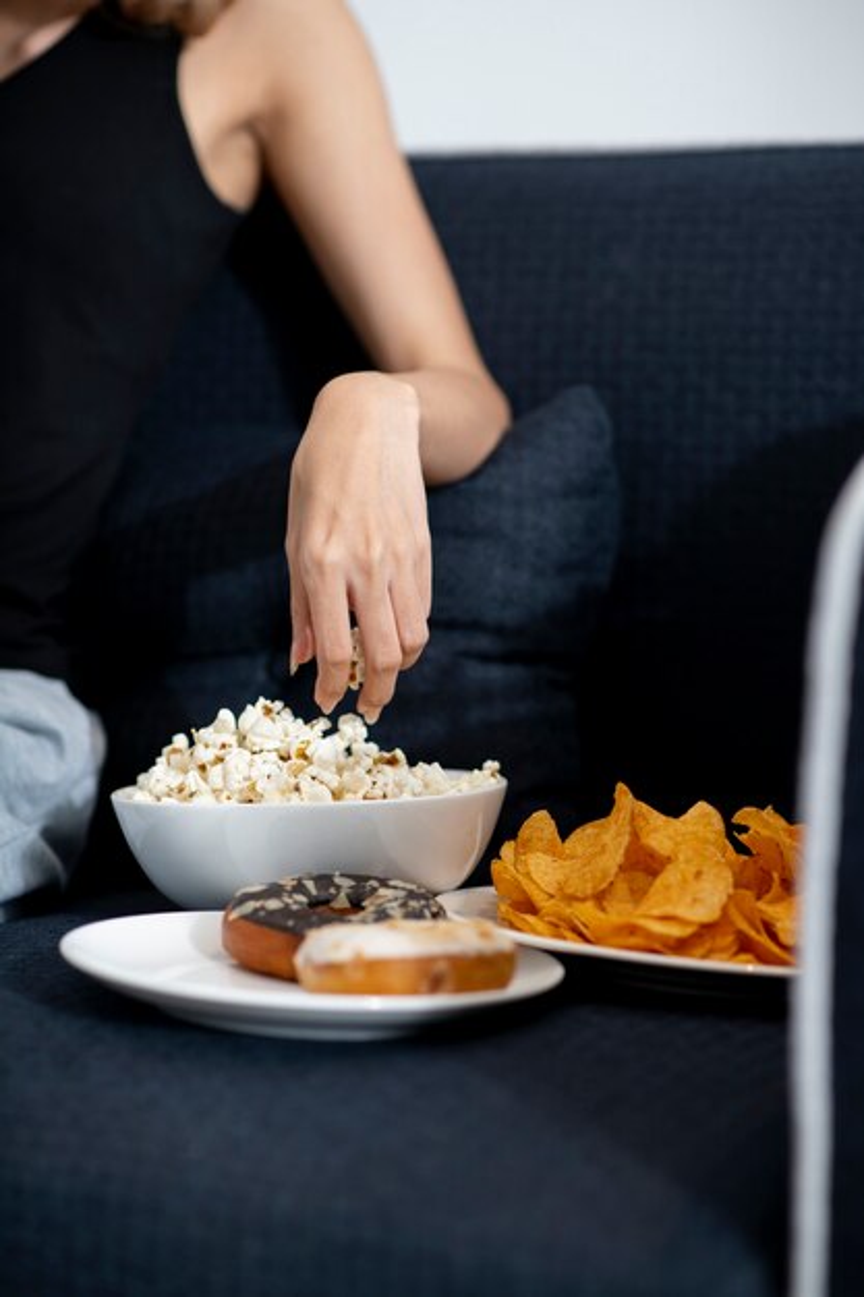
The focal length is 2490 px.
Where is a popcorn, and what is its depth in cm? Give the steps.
Position in the image: (291, 761)
Edge pixels: (158, 757), (498, 769)
Apparent size = sqrt((498 - 158)**2 + (769 - 757)**2) = 340 px
True size ~ 17.2 cm
Distance = focal length * true size / apparent size = 2490 * 17.2 / 340 = 126.0 cm
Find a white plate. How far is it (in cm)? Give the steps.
Position in the image: (260, 1001)
Edge pixels: (61, 952), (550, 989)
Apparent size = sqrt((550 - 61)**2 + (989 - 952)**2) = 490 px
True size ~ 21.6 cm
Distance = focal length * true size / apparent size = 2490 * 21.6 / 490 = 109.8 cm
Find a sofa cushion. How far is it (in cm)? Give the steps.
Position in the image: (477, 624)
Edge pixels: (92, 587), (601, 595)
Apparent size = sqrt((601 - 92)**2 + (595 - 587)**2) = 509 px
True size ~ 30.6 cm
Distance = focal length * true size / apparent size = 2490 * 30.6 / 509 = 149.7 cm
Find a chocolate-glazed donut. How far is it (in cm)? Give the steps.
Position in the image: (311, 908)
Edge pixels: (222, 935), (427, 889)
Apparent size = sqrt((427 - 222)**2 + (935 - 889)**2) = 210 px
True size ~ 9.6 cm
Distance = focal length * true size / apparent size = 2490 * 9.6 / 210 = 113.8 cm
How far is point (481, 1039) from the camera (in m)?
1.107
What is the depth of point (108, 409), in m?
1.575
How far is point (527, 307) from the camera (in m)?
1.626
